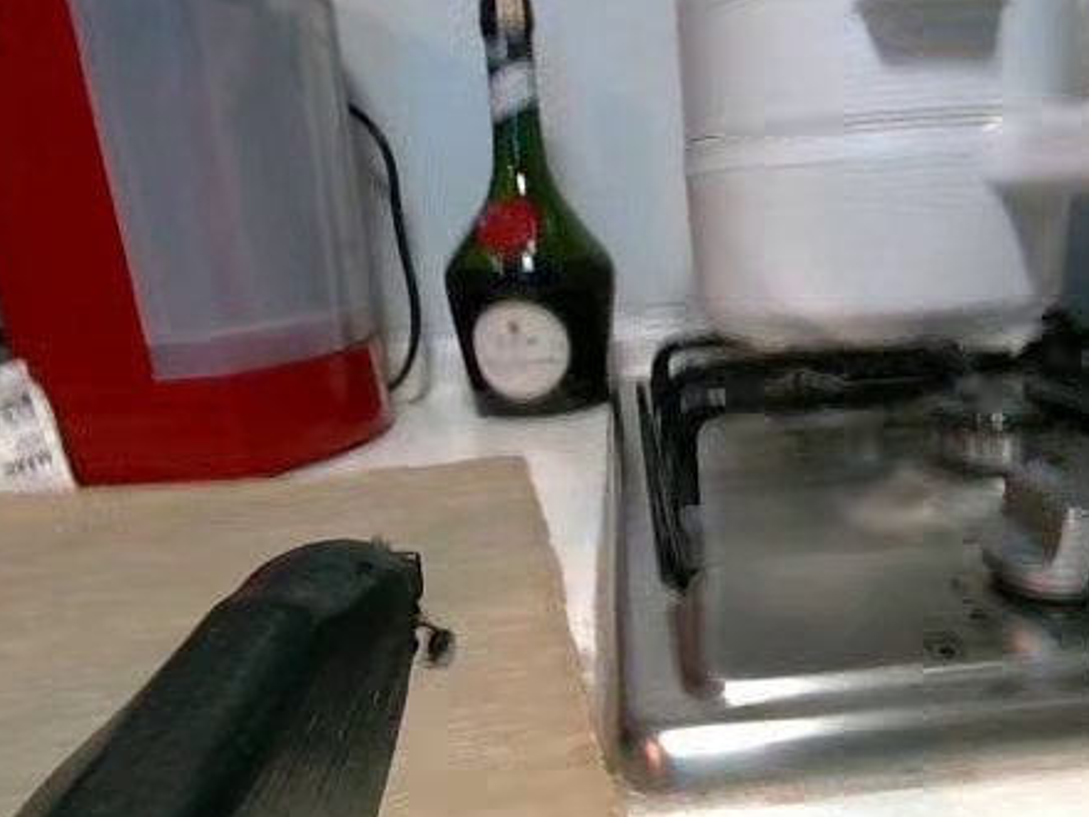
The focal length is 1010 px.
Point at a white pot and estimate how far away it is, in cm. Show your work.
Position in the image: (847, 238)
Opposite edges: (694, 238), (1063, 238)
Size in the image = 1063 - 694 = 369 px
Actual size ~ 16.5 cm
Depth = focal length * actual size / size in the image = 1010 * 16.5 / 369 = 45.2 cm
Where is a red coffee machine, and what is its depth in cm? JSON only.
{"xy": [122, 73], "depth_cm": 41.5}
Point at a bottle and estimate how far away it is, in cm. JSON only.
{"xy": [528, 280], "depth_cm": 53.6}
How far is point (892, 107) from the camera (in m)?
0.41
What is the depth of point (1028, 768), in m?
0.18
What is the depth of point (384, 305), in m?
0.61
